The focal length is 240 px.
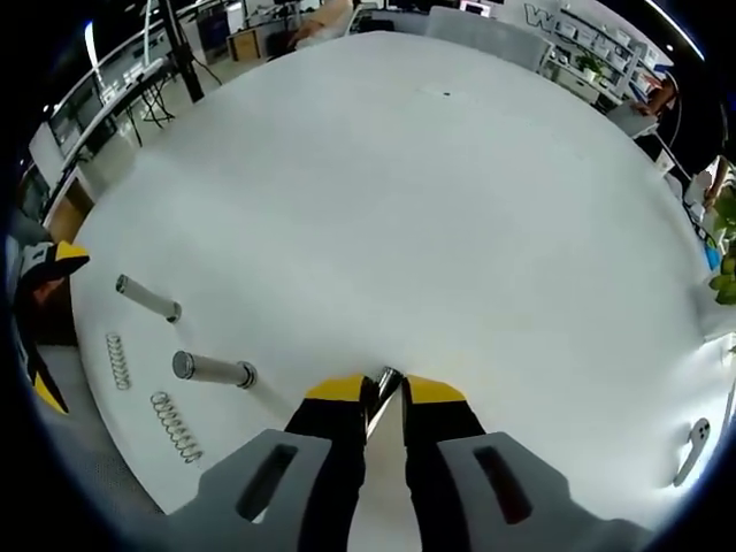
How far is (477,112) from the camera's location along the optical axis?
26.1 cm

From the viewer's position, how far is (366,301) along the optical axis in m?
0.142

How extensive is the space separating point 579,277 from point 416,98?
0.292 m

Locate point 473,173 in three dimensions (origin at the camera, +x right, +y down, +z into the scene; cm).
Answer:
(8.7, -9.1, 19.7)

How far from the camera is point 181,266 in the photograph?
0.151 meters

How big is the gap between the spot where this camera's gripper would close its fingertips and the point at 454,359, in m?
0.042

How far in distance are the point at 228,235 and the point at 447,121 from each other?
0.261 meters

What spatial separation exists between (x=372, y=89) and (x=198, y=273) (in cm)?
32.5

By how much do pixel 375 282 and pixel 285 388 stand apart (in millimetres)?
83

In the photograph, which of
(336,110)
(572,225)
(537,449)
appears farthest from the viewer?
(336,110)

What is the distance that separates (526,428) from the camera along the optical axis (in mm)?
106

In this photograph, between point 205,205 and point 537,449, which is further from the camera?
point 205,205

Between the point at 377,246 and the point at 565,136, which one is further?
the point at 565,136

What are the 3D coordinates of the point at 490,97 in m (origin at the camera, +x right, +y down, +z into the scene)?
(0.189, -0.293, 0.296)

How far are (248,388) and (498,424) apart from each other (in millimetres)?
147

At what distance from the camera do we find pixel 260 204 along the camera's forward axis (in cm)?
17.7

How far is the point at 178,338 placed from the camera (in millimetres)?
126

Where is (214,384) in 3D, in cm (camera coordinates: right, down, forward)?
(-10.2, 7.0, 11.5)

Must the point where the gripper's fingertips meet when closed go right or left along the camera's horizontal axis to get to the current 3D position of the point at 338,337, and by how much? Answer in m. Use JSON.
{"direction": "left", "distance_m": 0.026}

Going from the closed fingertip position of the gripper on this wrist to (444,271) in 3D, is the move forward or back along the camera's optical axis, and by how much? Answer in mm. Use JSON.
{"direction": "forward", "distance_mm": 26}

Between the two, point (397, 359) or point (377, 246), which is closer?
point (397, 359)

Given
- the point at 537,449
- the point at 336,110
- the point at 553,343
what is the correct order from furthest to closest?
the point at 336,110 > the point at 553,343 > the point at 537,449

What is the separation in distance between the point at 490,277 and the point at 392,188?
0.100 m

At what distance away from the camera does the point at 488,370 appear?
124mm

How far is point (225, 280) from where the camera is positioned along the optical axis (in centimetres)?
14.6

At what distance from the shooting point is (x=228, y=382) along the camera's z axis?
9.7 cm

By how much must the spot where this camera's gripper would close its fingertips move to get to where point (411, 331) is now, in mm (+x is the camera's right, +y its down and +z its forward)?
(15, -28, 9)
